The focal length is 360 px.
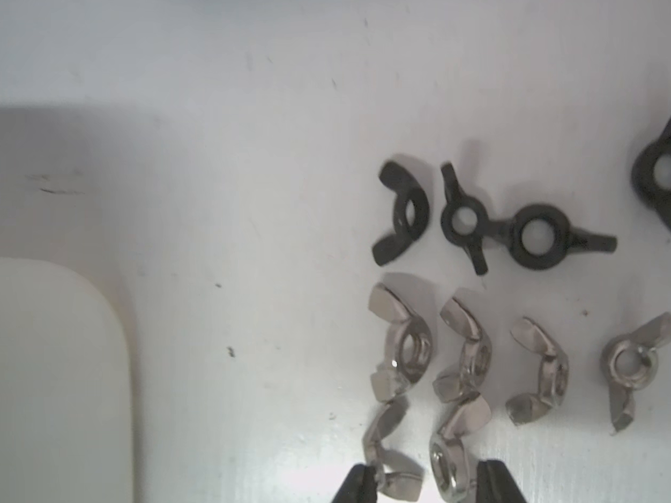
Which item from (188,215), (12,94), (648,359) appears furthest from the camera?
(12,94)

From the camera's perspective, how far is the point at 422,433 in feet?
0.398

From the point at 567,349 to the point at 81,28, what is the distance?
218 millimetres

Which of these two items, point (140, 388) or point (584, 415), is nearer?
point (584, 415)

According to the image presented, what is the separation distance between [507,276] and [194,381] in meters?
0.124

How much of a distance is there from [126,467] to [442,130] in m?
0.174

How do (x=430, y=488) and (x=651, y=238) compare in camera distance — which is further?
(x=430, y=488)

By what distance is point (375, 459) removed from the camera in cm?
12.4

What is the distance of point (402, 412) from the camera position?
0.123 m

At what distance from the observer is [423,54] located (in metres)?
0.122

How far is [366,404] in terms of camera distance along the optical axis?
5.03 inches

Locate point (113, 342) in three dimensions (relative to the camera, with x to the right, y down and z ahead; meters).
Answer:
(-0.088, 0.035, 0.158)

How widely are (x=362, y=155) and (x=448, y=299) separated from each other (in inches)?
2.20

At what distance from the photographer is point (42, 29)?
17.1 centimetres

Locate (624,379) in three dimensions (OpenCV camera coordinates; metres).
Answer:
(0.090, 0.037, 0.099)

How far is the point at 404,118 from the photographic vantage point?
12.4 centimetres

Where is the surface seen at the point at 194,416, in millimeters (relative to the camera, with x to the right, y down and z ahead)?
(-54, 61, 149)

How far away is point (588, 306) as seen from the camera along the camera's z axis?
0.344 ft

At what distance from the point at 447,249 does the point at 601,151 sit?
0.182ft

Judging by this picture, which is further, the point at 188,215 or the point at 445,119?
the point at 188,215

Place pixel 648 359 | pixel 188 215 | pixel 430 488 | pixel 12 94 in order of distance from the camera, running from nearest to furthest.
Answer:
1. pixel 648 359
2. pixel 430 488
3. pixel 188 215
4. pixel 12 94

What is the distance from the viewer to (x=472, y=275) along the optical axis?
116 mm

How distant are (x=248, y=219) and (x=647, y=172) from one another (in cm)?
13.3
